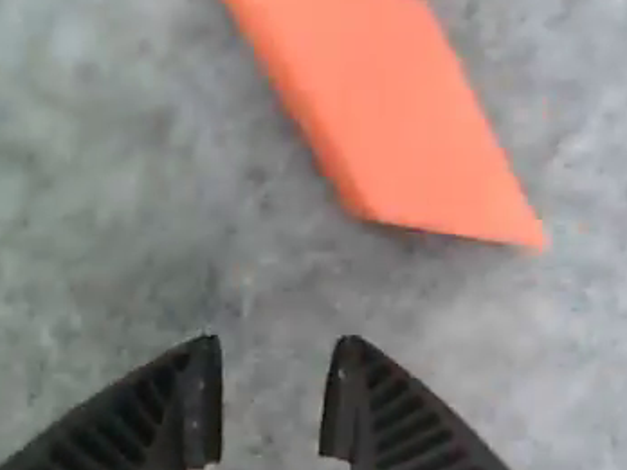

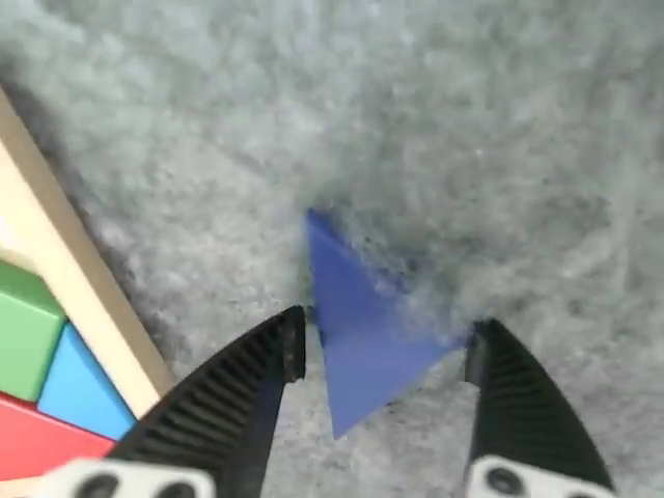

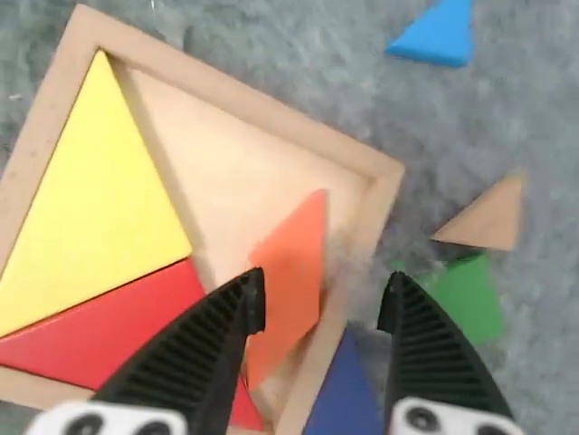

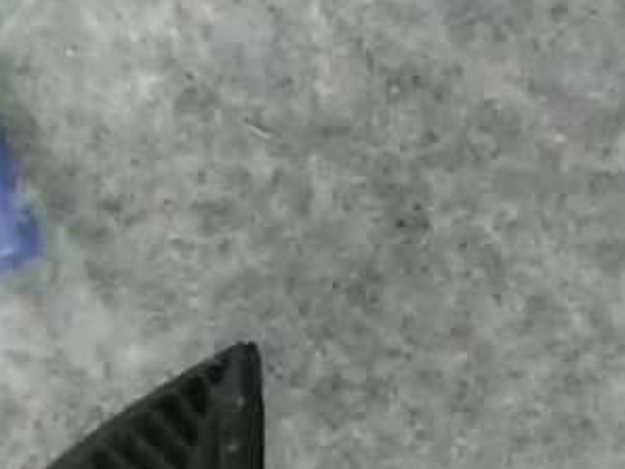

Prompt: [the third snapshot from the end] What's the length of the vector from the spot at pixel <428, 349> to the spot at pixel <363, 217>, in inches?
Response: 1.8

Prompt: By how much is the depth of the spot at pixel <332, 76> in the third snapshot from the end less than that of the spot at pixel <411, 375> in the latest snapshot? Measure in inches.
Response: 1.8

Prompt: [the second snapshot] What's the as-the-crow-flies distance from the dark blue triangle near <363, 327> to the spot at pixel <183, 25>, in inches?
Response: 3.4

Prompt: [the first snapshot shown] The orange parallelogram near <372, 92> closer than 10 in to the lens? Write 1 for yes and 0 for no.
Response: 1

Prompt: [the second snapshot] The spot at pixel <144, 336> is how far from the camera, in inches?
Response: 5.4

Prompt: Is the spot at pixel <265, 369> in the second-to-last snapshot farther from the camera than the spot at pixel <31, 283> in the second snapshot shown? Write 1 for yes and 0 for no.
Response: 1

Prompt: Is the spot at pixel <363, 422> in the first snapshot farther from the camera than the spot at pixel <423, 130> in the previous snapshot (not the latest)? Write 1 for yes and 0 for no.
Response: 0

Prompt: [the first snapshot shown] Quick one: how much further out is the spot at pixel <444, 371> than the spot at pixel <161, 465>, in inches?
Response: 2.1

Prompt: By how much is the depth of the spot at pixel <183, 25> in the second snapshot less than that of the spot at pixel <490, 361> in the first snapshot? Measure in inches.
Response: 2.6

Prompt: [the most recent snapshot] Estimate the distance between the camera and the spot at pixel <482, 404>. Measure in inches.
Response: 5.9

